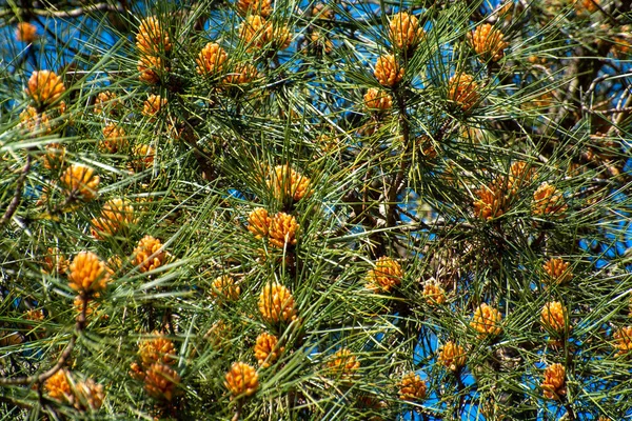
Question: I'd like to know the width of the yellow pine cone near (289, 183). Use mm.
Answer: I'd estimate 48mm.

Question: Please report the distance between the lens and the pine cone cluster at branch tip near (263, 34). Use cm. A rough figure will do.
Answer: Estimated at 176cm.

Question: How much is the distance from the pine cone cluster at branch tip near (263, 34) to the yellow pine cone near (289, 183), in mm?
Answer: Around 280mm, point to point.

